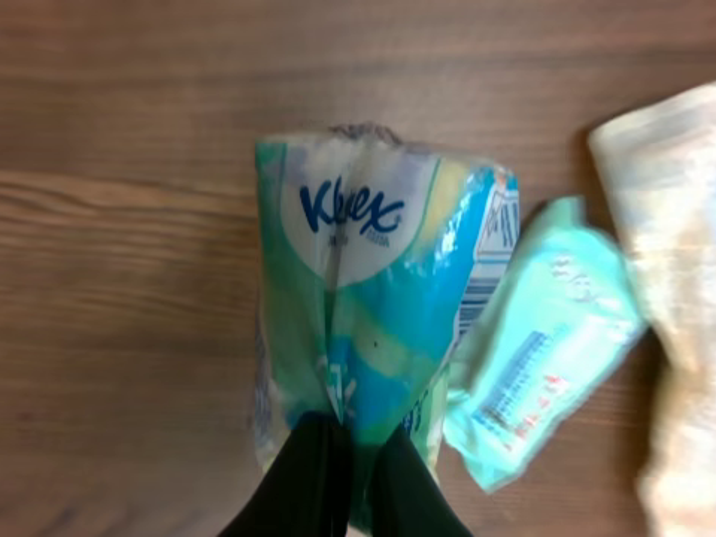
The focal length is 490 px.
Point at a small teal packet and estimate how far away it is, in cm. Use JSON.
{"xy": [554, 333], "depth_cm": 22.0}
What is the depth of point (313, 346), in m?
0.08
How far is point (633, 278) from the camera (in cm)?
22.1
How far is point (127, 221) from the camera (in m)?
0.22
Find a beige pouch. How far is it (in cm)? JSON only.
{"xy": [713, 158], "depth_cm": 20.1}
